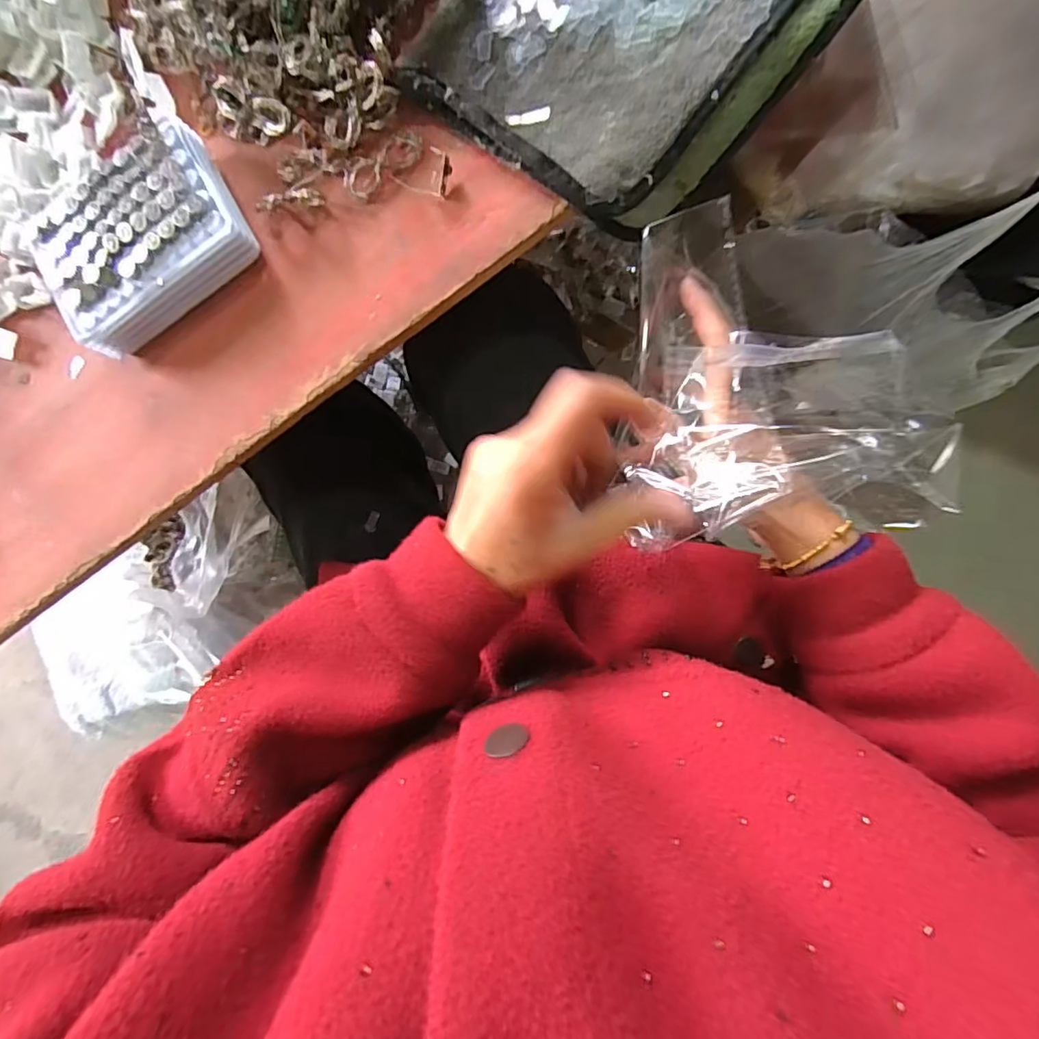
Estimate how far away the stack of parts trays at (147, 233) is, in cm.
35.0
